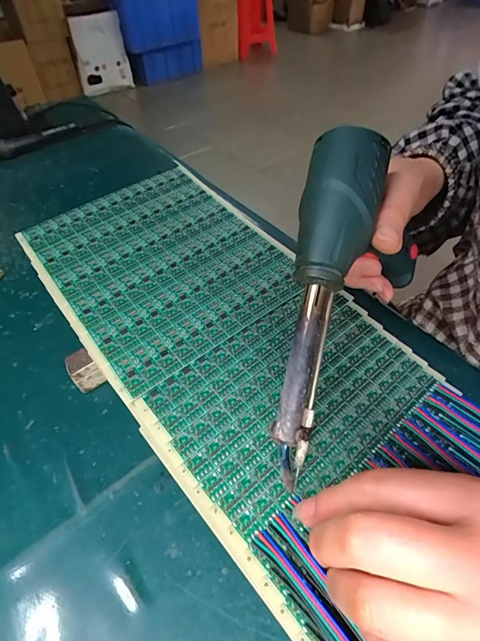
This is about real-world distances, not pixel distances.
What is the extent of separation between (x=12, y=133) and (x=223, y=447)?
1.846 ft

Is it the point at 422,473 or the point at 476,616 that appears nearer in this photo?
the point at 476,616

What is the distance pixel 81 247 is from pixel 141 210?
6.4 centimetres

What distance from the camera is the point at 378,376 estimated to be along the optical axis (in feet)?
0.803

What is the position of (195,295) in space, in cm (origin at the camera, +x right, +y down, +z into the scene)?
(-3.3, -1.8, 27.3)

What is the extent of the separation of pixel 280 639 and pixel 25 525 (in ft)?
0.513

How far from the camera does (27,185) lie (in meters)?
0.486

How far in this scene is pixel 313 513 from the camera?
18.2 cm

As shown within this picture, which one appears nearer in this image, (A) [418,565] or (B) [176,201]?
(A) [418,565]

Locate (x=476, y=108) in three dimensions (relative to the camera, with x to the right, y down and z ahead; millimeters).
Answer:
(212, -190, 337)

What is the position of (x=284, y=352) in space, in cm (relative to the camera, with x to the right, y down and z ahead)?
(2.9, 2.1, 24.8)

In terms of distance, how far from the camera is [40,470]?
0.808 ft

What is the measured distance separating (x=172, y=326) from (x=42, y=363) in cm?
12.7

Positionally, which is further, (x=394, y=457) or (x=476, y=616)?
(x=394, y=457)

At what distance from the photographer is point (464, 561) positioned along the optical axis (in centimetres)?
12.3

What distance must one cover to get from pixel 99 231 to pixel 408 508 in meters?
0.292

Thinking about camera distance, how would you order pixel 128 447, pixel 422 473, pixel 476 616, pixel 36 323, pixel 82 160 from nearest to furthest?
pixel 476 616, pixel 422 473, pixel 128 447, pixel 36 323, pixel 82 160

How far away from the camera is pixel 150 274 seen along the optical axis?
28.8 cm

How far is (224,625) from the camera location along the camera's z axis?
0.192m

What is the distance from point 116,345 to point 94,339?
17 mm

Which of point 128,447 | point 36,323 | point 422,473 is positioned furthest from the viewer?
point 36,323

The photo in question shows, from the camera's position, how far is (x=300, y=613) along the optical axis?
0.174 meters

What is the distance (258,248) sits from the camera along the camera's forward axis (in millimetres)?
305
